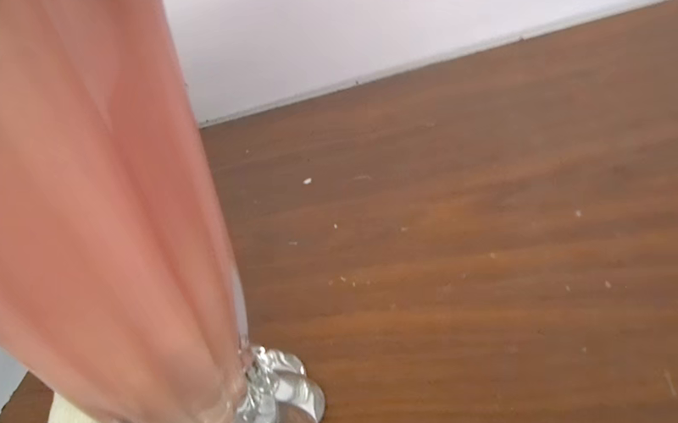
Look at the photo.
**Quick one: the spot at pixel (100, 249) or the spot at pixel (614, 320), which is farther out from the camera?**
spot at pixel (614, 320)

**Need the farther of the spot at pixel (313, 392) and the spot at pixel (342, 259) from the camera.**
spot at pixel (342, 259)

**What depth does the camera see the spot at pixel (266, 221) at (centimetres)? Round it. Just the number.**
37

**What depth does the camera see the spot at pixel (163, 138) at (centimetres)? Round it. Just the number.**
16

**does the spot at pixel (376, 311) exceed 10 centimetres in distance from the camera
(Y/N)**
Y.

